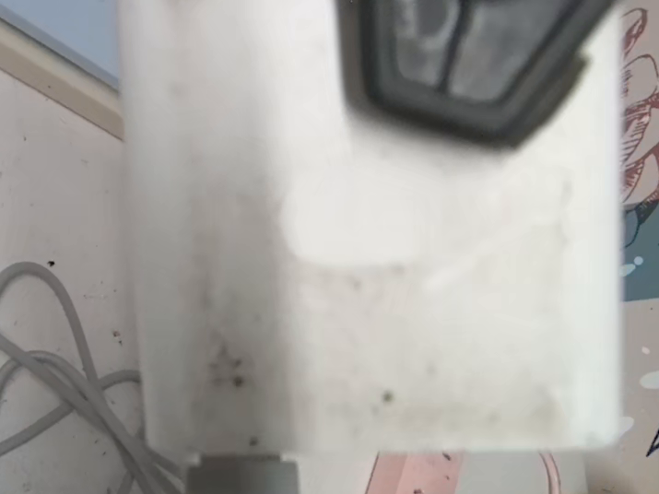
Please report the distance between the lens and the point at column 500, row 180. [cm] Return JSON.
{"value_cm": 6.6}

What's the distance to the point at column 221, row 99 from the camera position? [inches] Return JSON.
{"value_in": 2.6}

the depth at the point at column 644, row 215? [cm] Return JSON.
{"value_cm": 63.8}

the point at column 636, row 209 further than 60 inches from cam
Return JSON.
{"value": false}

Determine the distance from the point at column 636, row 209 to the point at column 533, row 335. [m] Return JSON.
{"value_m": 0.632}

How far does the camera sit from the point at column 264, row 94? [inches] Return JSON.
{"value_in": 2.6}

